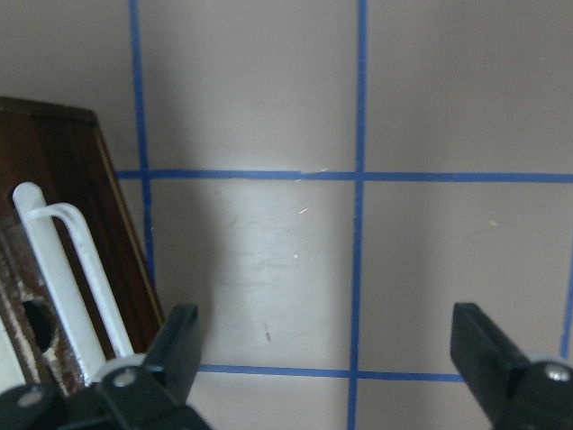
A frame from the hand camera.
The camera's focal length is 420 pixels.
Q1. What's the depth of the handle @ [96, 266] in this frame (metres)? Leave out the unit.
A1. 0.33

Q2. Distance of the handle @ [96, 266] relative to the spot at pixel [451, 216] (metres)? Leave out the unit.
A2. 0.35

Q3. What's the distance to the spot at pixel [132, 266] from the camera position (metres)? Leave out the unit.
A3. 0.46

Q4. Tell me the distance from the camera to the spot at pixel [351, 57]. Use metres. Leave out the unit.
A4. 0.43

